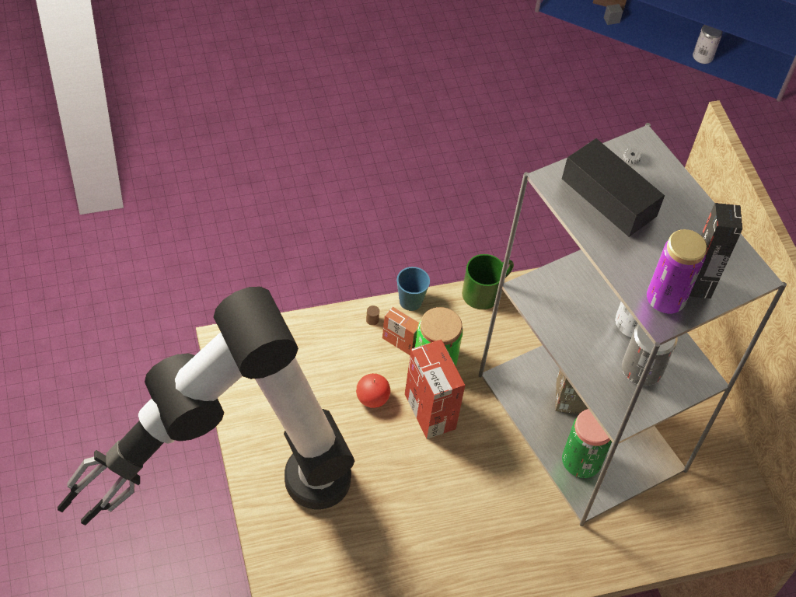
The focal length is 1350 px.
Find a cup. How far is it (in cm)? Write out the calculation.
Location: (412, 288)
Opposite edges: (413, 267), (413, 310)
Apparent size = 310 - 267 = 43 px
Actual size ≈ 8.9 cm
Distance from the camera = focal length · actual size / apparent size = 1350 · 8.9 / 43 = 279.4 cm
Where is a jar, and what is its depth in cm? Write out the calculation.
Location: (585, 446)
Opposite edges: (568, 437), (607, 453)
Apparent size = √((607 - 568)² + (453 - 437)²) = 42 px
Actual size ≈ 7.7 cm
Distance from the camera = focal length · actual size / apparent size = 1350 · 7.7 / 42 = 247.5 cm
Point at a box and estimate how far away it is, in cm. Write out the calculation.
Location: (399, 330)
Opposite edges: (384, 320), (415, 339)
Apparent size = √((415 - 384)² + (339 - 320)²) = 36 px
Actual size ≈ 7.4 cm
Distance from the camera = focal length · actual size / apparent size = 1350 · 7.4 / 36 = 277.5 cm
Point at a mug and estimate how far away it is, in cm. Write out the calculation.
Location: (483, 281)
Opposite edges: (475, 307), (487, 254)
Apparent size = √((487 - 475)² + (307 - 254)²) = 54 px
Actual size ≈ 11.3 cm
Distance from the camera = focal length · actual size / apparent size = 1350 · 11.3 / 54 = 282.5 cm
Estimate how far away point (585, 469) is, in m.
2.554
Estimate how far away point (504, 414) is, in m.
2.665
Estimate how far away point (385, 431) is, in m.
2.626
